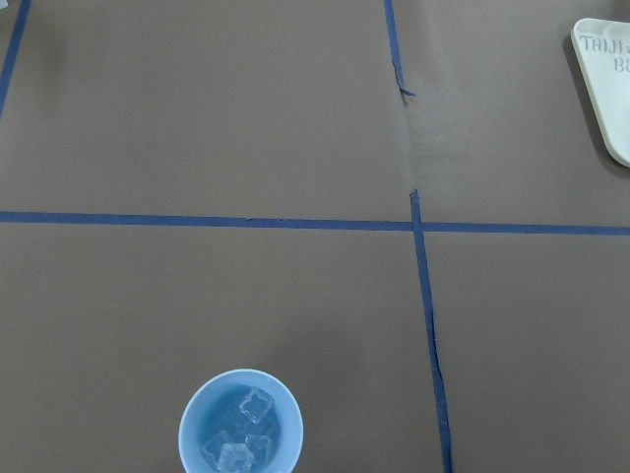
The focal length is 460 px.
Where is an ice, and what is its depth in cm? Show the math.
Location: (257, 404)
Opposite edges: (246, 397), (266, 413)
Span in the image = sqrt((266 - 246)^2 + (413 - 397)^2) = 26 px
True span: about 1.9 cm
Distance = focal length * true span / span in the image = 460 * 1.9 / 26 = 33.6 cm
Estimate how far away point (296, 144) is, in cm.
46.5
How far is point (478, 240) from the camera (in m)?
0.459
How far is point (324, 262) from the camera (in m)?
0.424
